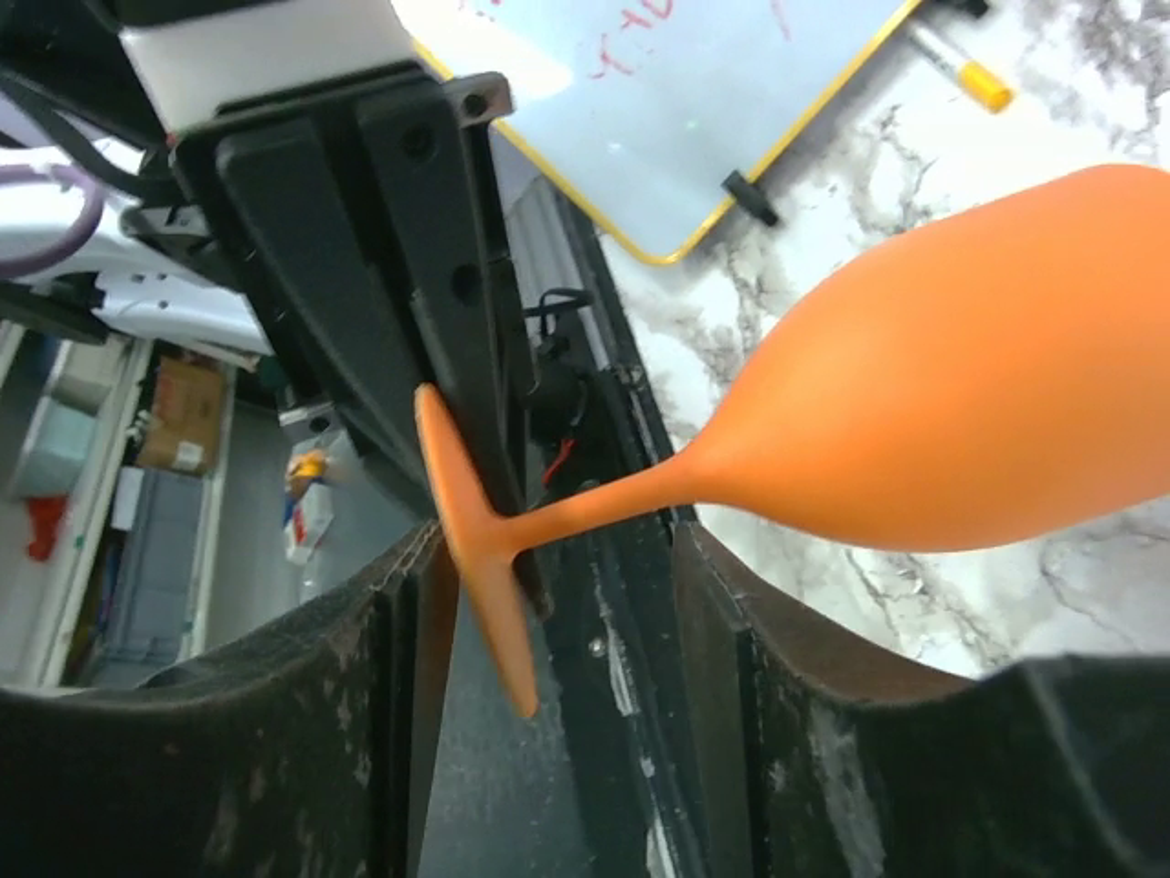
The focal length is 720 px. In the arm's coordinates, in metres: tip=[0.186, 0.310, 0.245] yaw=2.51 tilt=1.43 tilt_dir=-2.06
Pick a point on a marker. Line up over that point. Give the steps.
Marker: at (977, 81)
Spot straight below the gripper: (995, 675)
Offset right in the image ≈ 0.076 m (measured in the arm's xy plane; from this camera angle, the point appears left of the landing spot)
Offset up in the image ≈ 0.280 m
Image right, in the arm's axes = (cos(yaw), sin(yaw)) = (cos(2.51), sin(2.51)) = (-0.807, 0.590)
Image up, in the arm's axes = (-sin(yaw), cos(yaw)) = (-0.590, -0.807)
Move = offset right × image right + offset up × image up = 0.076 × (-0.807, 0.590) + 0.280 × (-0.590, -0.807) = (-0.227, -0.181) m
Target = tip + move = (0.186, 0.310) + (-0.227, -0.181) = (-0.041, 0.129) m
Distance to move = √((-0.227)² + (-0.181)²) = 0.290 m
Lined up before the move (within 0.02 m)? 0.290 ≥ 0.02, so no
